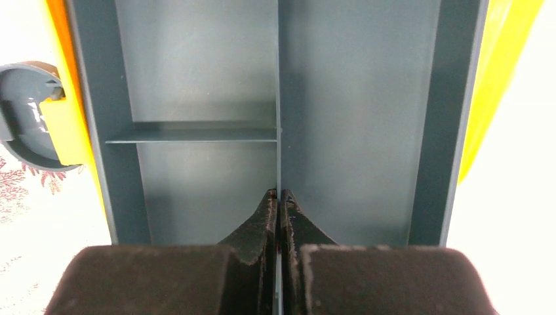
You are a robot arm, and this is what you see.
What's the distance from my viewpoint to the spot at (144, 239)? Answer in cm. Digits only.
15.4
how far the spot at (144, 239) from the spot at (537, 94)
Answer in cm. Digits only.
35.5
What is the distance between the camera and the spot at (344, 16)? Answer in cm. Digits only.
13.3
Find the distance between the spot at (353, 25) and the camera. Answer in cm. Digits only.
13.4
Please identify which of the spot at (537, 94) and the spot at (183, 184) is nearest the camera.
spot at (183, 184)
